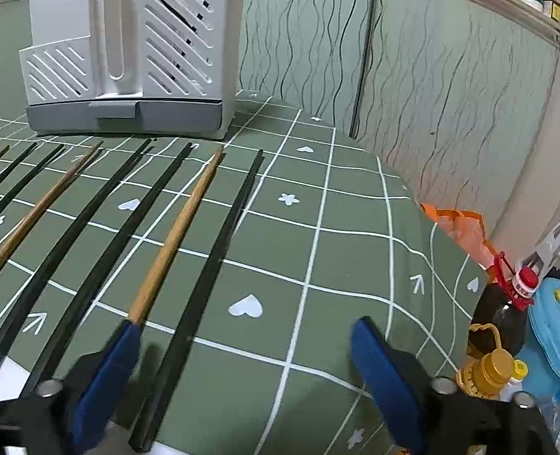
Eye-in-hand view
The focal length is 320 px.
distance camera to the point at column 122, row 340:
0.09 m
depth of the point at column 126, row 160:
0.24 m
the point at column 422, row 191 distance to camera:
0.68 m
closest between the point at column 313, row 80 and the point at column 363, row 211:
the point at column 363, row 211
